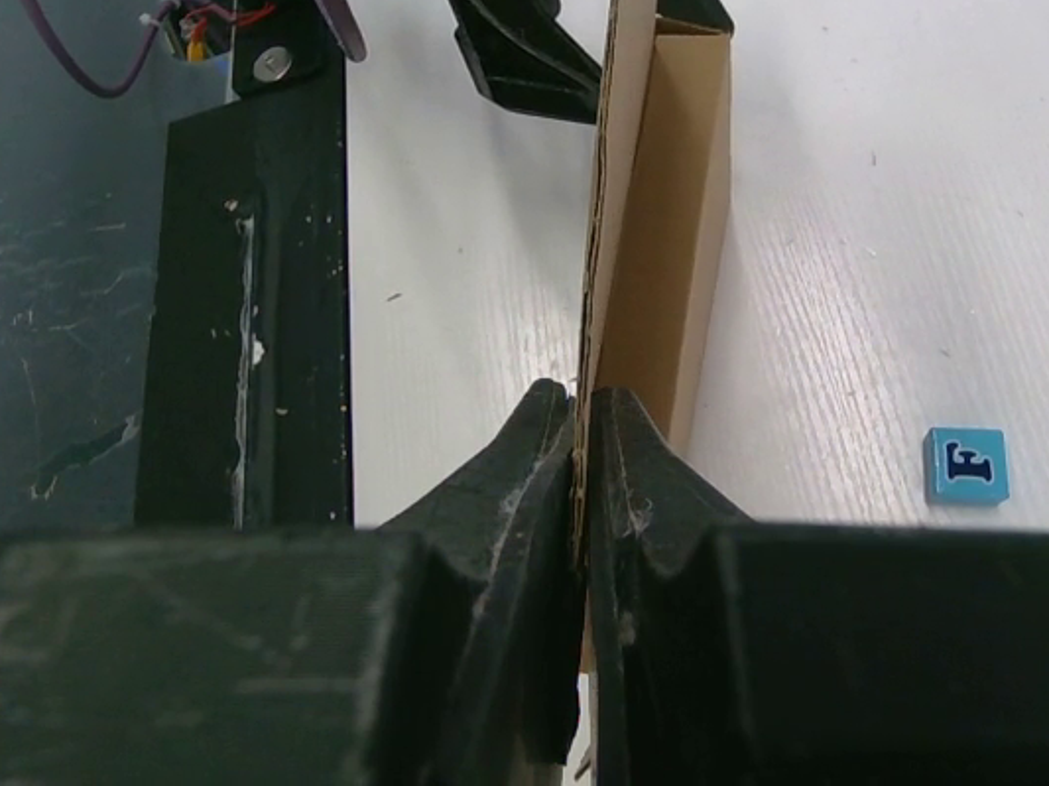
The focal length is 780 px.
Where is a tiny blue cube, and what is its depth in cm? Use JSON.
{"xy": [965, 459], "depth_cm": 32.0}
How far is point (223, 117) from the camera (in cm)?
52.8
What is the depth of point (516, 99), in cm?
35.7
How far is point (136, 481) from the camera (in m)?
0.438
